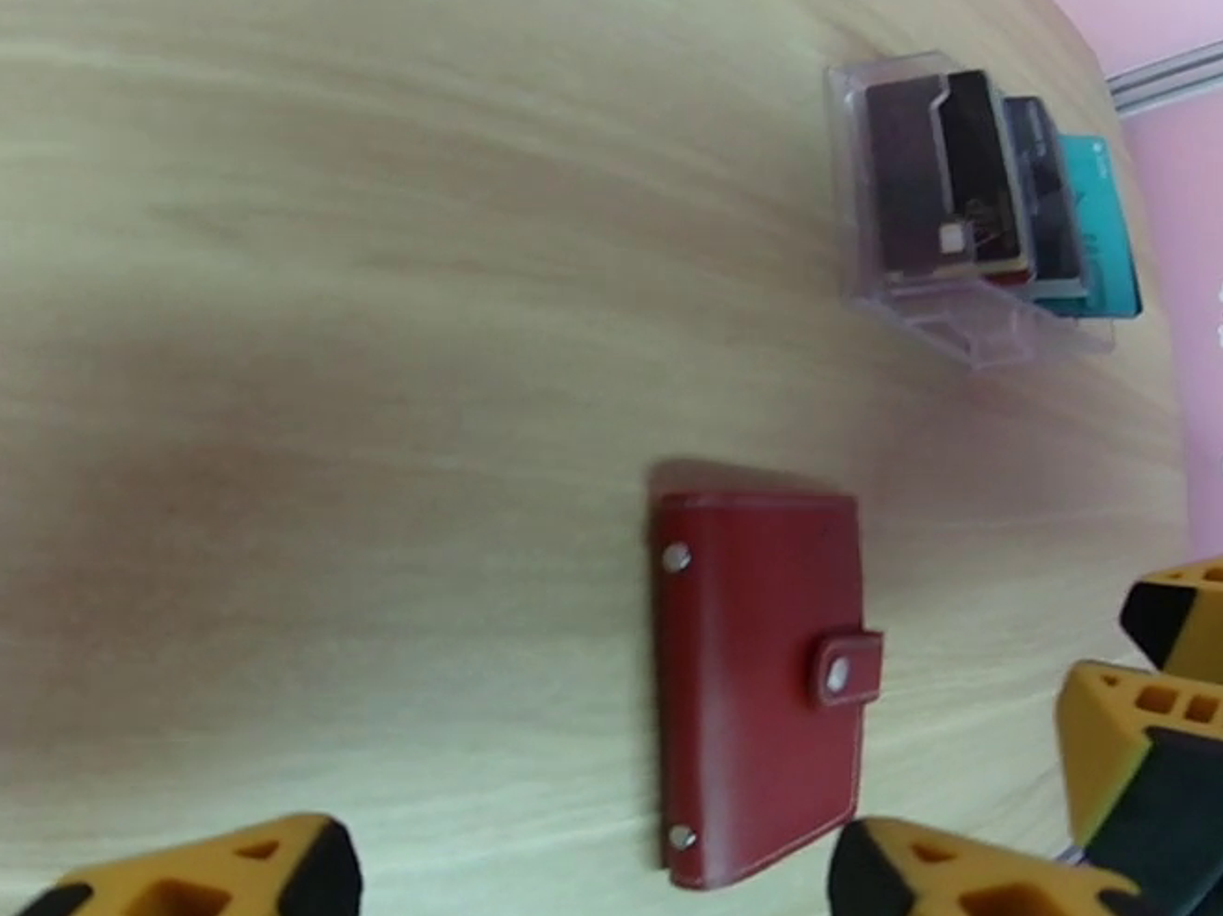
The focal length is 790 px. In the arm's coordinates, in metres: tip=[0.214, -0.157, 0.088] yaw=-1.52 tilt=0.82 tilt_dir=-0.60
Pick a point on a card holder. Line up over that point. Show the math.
Card holder: pixel (759, 673)
Spot straight below the gripper: (381, 742)
Gap right in the picture ≈ 0.095 m
Gap up in the picture ≈ 0.012 m
Picture right, in the arm's axes = (cos(yaw), sin(yaw)) = (cos(-1.52), sin(-1.52)) = (0.051, -0.999)
Picture up, in the arm's axes = (-sin(yaw), cos(yaw)) = (0.999, 0.051)
Move = gap right × picture right + gap up × picture up = 0.095 × (0.051, -0.999) + 0.012 × (0.999, 0.051) = (0.017, -0.094) m
Goal = tip + move = (0.214, -0.157) + (0.017, -0.094) = (0.231, -0.251) m
Distance to move = √(0.017² + (-0.094)²) = 0.096 m
Lined up already (within 0.02 m)? 0.096 ≥ 0.02, so no
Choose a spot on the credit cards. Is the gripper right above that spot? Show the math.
Credit cards: pixel (967, 192)
Spot straight below the gripper: (381, 742)
Gap right in the picture ≈ 0.185 m
Gap up in the picture ≈ 0.170 m
Picture right, in the arm's axes = (cos(yaw), sin(yaw)) = (cos(-1.52), sin(-1.52)) = (0.051, -0.999)
Picture up, in the arm's axes = (-sin(yaw), cos(yaw)) = (0.999, 0.051)
Move = gap right × picture right + gap up × picture up = 0.185 × (0.051, -0.999) + 0.170 × (0.999, 0.051) = (0.179, -0.176) m
Goal = tip + move = (0.214, -0.157) + (0.179, -0.176) = (0.393, -0.333) m
Distance to move = √(0.179² + (-0.176)²) = 0.251 m
Lined up (within 0.02 m)? 0.251 ≥ 0.02, so no
